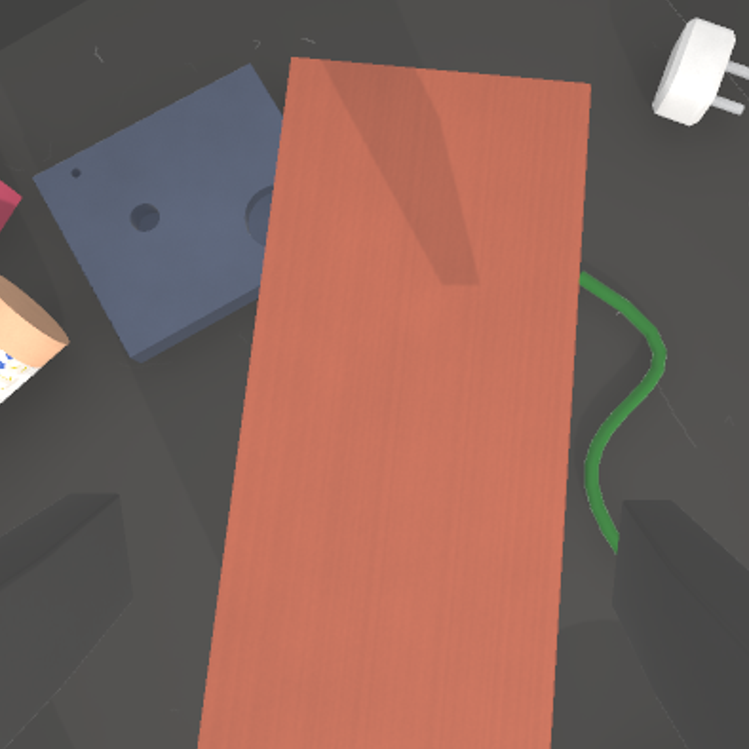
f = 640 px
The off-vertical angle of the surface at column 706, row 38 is 90 deg.
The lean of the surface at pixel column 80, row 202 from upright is 90 deg.
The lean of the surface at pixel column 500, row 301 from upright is 90 deg.
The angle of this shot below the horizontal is 77 deg.
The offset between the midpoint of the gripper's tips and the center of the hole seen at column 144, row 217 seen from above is 7 inches.
